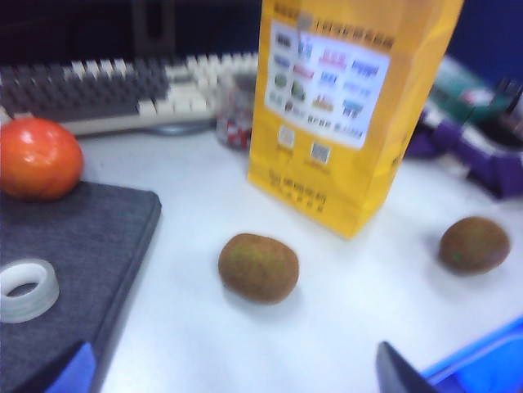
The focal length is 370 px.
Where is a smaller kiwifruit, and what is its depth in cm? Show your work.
Position in the image: (259, 267)
Opposite edges: (218, 258), (297, 278)
Apparent size = sqrt((297 - 218)^2 + (278 - 258)^2) = 81 px
Actual size ≈ 6.9 cm
Depth = focal length * actual size / apparent size = 370 * 6.9 / 81 = 31.5 cm
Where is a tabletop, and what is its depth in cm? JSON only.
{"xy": [343, 311], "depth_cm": 33.2}
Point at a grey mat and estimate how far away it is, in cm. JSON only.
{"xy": [82, 237], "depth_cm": 32.6}
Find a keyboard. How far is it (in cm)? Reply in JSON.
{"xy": [123, 91], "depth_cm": 51.6}
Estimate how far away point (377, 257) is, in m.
0.390
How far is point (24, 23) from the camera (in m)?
0.503
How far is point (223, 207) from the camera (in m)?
0.419
